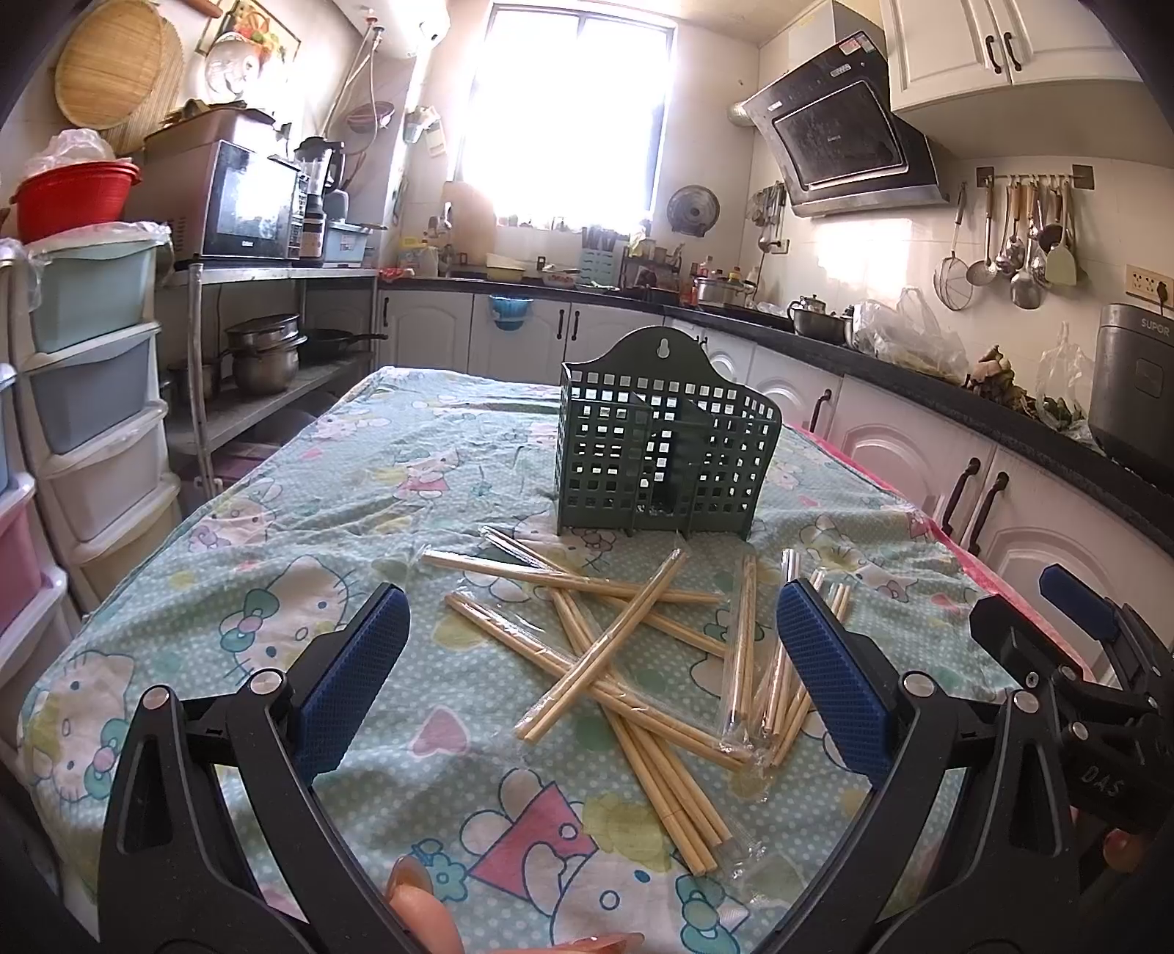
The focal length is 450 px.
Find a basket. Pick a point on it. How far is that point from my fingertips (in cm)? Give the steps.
Where the fingertips would meet: at (585, 586), depth ≈ 13.1 cm
Basket: at (674, 448), depth ≈ 34.8 cm
Ahead = object depth - fingertip depth = 34.8 - 13.1 = 21.7 cm
Right of the fingertips ≈ 6.9 cm
Down from the fingertips ≈ -5.0 cm
Distance = sqrt(ahead^2 + right^2 + down^2) = sqrt(21.7^2 + 6.9^2 + (-5.0)^2) = 23.3 cm
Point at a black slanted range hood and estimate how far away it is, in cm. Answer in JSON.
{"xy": [837, 144], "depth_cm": 112.2}
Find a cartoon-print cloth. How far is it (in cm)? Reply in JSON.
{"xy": [544, 842], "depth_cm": 12.7}
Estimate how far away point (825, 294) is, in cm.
157.3
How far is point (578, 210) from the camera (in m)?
2.21
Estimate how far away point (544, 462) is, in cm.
47.7
